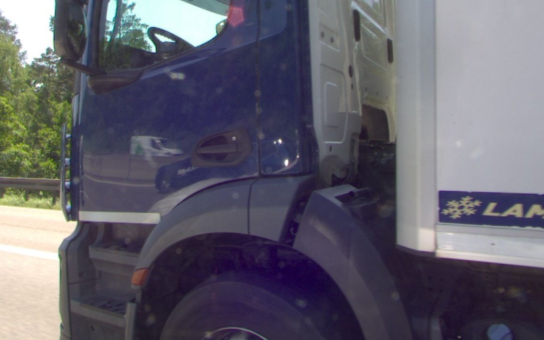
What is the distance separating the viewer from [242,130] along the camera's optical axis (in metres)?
1.97

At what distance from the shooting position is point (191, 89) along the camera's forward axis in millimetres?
2066

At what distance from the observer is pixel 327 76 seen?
1.81 metres

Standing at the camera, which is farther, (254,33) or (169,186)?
(169,186)

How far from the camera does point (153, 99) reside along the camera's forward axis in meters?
2.18

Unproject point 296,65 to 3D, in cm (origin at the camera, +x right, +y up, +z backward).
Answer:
(9, 39, -184)

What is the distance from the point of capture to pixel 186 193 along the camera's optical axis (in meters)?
2.10

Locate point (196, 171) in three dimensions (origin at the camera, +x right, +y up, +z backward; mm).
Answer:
(-337, -9, -2072)

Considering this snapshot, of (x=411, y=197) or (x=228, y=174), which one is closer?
(x=228, y=174)

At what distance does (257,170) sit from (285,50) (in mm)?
475

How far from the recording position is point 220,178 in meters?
2.01

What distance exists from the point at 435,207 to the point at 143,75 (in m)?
1.50

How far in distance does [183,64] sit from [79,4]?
521mm

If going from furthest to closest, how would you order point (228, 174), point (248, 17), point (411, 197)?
point (411, 197) → point (228, 174) → point (248, 17)

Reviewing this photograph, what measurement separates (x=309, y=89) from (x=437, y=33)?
565mm

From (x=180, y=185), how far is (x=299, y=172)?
0.60m

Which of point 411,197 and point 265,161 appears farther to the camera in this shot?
point 411,197

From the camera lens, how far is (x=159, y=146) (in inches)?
85.3

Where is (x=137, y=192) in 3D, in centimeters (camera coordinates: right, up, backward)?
(-66, -11, -225)

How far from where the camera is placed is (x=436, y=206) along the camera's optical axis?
2.33 meters

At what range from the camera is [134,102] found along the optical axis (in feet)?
7.37

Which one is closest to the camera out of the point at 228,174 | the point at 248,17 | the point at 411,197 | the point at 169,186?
the point at 248,17

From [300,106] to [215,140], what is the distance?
0.41 m
